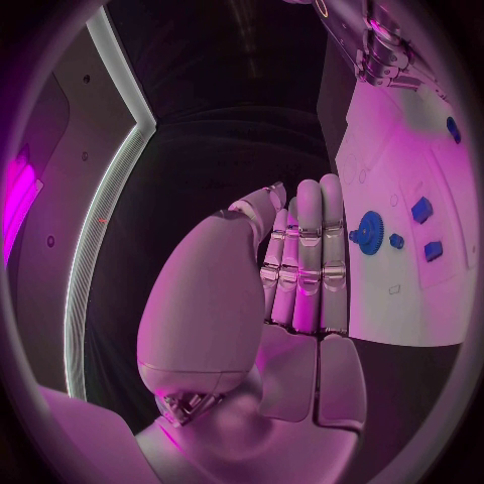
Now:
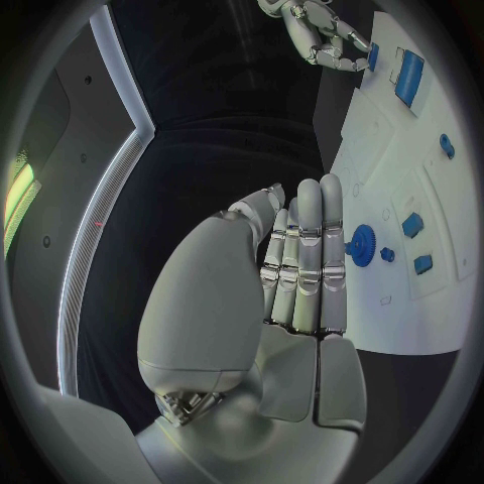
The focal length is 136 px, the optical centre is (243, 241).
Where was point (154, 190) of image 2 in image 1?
[157, 183]
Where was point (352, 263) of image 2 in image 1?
[359, 251]
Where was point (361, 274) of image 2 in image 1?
[369, 263]
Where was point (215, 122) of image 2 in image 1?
[217, 113]
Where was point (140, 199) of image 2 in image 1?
[143, 193]
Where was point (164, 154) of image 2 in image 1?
[166, 148]
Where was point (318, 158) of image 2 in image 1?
[322, 146]
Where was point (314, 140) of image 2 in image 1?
[318, 129]
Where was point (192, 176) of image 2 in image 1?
[194, 168]
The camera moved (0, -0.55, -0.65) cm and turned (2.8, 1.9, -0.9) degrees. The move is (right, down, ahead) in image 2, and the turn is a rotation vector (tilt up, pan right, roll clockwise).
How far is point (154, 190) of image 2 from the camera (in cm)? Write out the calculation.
Match in image 1: (157, 183)
Lens distortion: too large to triangulate
Estimated depth ≈ 87.2 cm
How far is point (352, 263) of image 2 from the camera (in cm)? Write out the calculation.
Match in image 1: (359, 251)
Lens distortion: too large to triangulate
Estimated depth ≈ 22.5 cm
